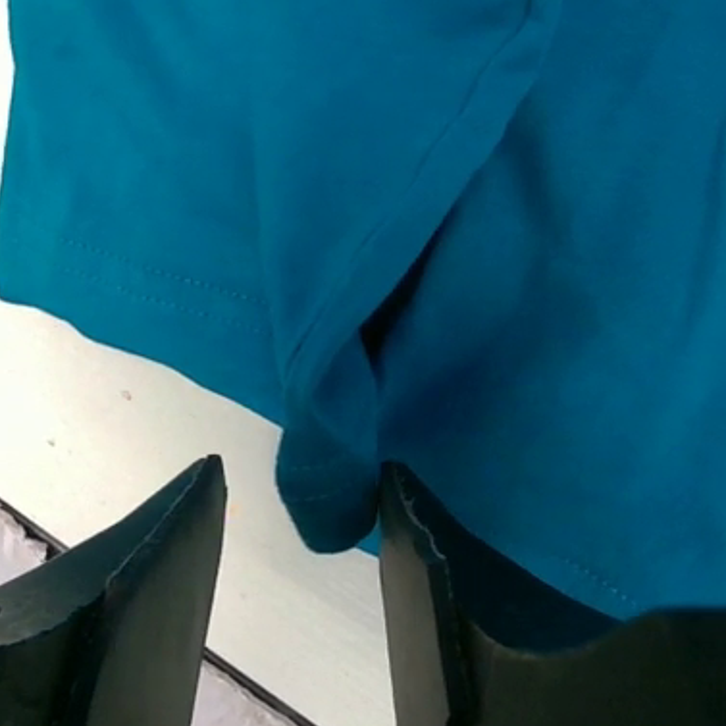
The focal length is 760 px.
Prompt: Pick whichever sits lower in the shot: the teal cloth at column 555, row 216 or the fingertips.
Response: The fingertips.

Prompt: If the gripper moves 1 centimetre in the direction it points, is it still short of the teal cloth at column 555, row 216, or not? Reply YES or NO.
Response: YES.

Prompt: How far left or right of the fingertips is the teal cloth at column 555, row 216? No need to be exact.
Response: Right: 2 inches.

